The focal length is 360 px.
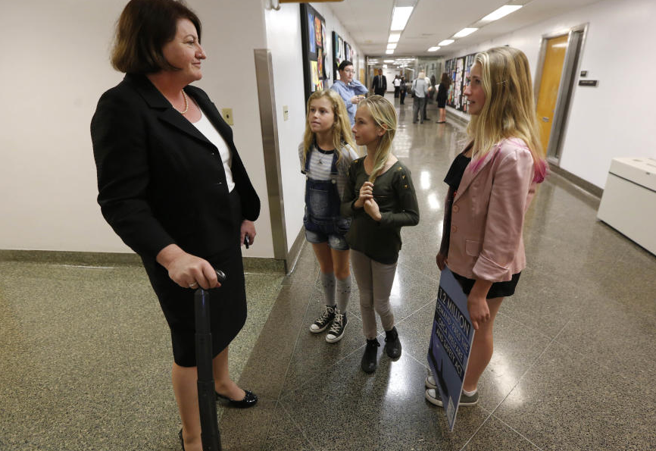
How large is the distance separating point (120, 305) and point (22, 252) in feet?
4.83

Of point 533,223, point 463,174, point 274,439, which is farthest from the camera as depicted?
point 533,223

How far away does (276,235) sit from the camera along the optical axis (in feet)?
9.52

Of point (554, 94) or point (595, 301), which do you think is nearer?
point (595, 301)

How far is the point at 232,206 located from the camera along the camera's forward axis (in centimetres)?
128

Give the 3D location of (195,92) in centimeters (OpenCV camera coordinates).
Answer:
(-48, -48, 130)

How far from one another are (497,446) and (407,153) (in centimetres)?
657

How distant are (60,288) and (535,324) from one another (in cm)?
354

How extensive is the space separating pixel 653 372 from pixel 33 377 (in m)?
3.38

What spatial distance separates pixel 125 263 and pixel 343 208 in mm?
2455

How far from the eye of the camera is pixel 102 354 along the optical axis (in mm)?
2131

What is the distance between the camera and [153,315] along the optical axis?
2.49 meters

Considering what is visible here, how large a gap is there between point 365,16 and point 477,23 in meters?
2.51

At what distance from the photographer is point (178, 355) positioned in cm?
127

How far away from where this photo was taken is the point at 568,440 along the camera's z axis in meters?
1.57

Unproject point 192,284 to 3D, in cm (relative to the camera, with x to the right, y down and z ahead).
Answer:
(-36, 16, 96)

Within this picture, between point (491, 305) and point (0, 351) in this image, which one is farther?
point (0, 351)

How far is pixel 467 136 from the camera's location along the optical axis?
57.8 inches

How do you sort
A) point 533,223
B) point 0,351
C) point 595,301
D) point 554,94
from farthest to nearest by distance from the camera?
point 554,94
point 533,223
point 595,301
point 0,351

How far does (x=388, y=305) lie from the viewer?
1.87 metres

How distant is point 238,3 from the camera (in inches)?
91.9

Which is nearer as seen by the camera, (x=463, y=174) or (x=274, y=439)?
(x=463, y=174)

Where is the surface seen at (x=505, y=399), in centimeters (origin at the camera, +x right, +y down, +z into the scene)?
(89, 87, 179)
